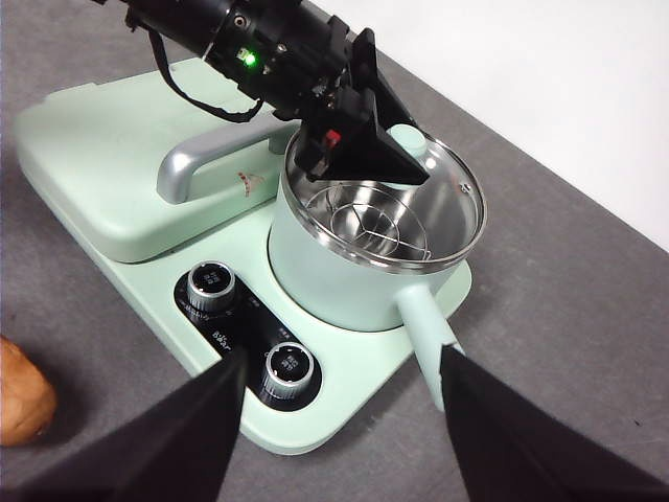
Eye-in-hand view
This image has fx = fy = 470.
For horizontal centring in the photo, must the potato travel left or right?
right
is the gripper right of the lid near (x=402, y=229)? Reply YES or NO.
NO
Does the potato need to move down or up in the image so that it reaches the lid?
up
